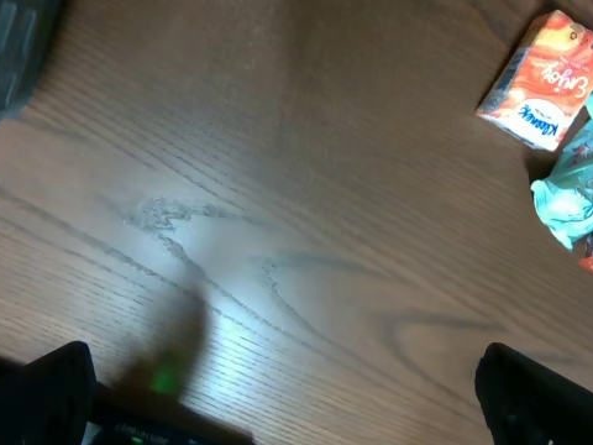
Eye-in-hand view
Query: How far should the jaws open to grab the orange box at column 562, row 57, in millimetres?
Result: 54 millimetres
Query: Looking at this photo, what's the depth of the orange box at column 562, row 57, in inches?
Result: 9.9 inches
